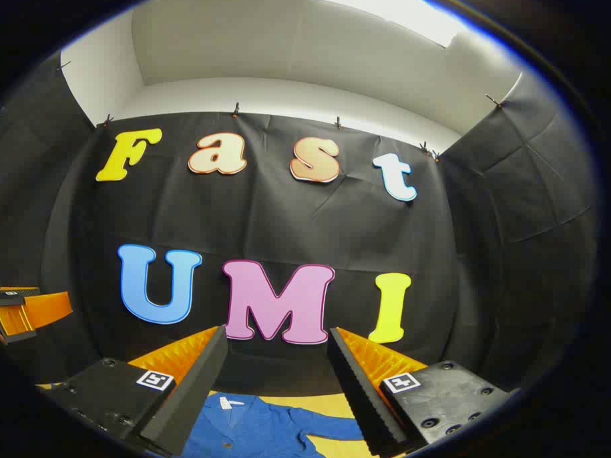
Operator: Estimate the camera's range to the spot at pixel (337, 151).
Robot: 83.9 centimetres
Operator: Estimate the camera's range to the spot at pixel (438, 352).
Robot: 60.0 centimetres
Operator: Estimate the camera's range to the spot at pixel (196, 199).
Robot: 64.6 centimetres
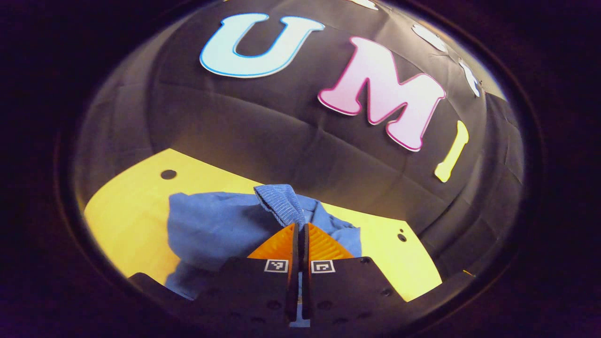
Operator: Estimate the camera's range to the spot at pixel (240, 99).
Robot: 31.0 centimetres
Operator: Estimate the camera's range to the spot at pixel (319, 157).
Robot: 40.0 centimetres
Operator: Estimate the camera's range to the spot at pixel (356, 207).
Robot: 49.9 centimetres
